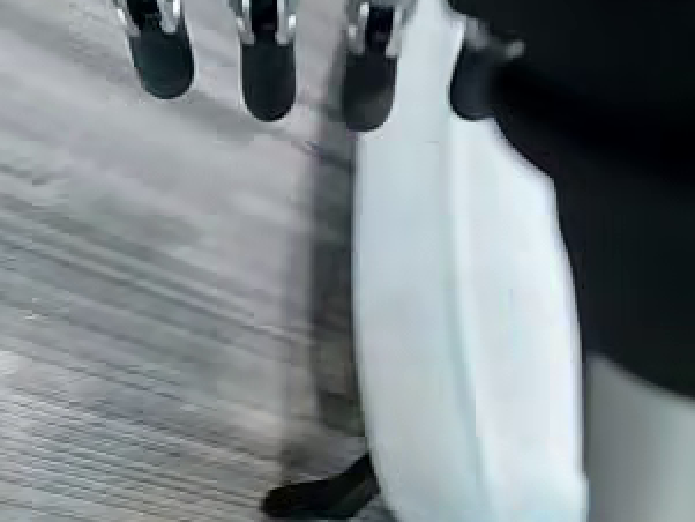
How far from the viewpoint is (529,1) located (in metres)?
0.06

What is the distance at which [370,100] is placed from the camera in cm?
20.8

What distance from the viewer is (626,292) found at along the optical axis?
0.06 m

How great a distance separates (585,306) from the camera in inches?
2.74

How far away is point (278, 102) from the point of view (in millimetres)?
259

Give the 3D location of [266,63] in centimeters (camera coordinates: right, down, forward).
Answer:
(-2.4, -5.8, 21.0)

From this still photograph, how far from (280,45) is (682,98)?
0.523 ft

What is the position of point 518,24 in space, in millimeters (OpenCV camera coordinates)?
(15, -21, 62)

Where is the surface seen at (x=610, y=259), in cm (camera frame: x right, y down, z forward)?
(2.3, 0.0, 6.3)

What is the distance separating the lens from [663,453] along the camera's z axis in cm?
7.0

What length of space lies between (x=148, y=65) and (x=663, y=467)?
0.19 m

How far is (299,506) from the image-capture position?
69.7 centimetres

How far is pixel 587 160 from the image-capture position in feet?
0.20

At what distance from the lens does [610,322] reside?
0.218 ft
